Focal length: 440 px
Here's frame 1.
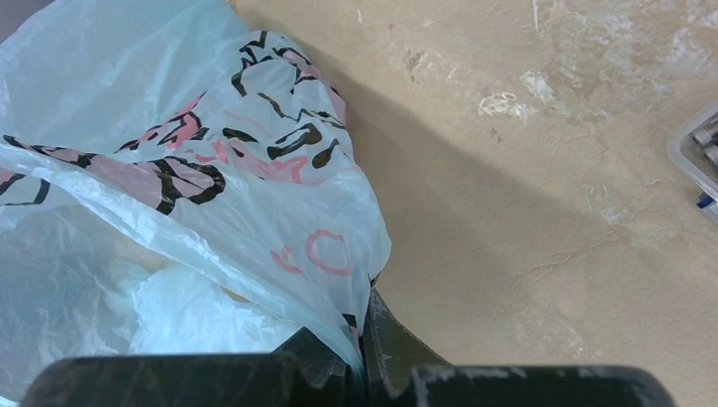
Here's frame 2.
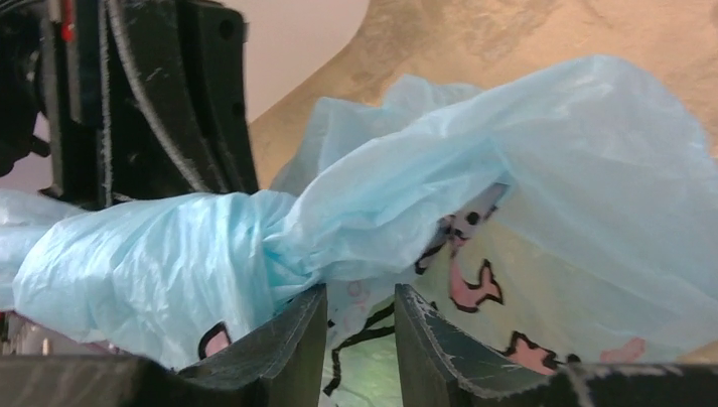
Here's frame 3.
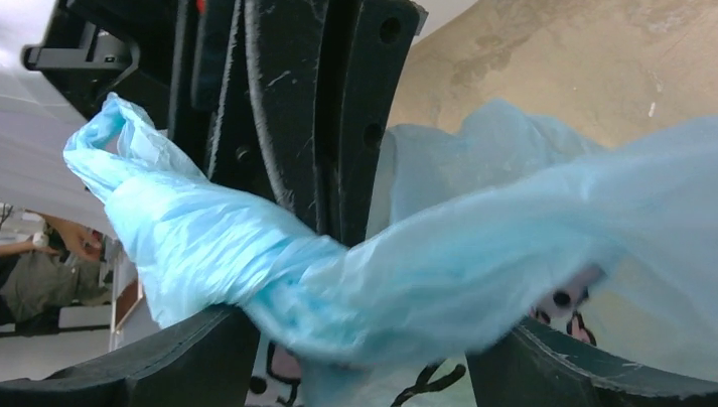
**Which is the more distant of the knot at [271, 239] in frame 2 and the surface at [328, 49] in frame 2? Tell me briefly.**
It would be the surface at [328, 49] in frame 2.

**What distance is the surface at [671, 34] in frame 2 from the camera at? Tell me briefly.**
The depth is 24.5 cm.

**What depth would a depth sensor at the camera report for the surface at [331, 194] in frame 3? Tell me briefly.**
14.0 cm from the camera.

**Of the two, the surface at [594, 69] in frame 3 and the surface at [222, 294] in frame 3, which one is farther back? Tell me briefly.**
That would be the surface at [594, 69] in frame 3.

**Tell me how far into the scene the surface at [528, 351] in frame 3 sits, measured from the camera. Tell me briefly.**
8.5 cm from the camera.

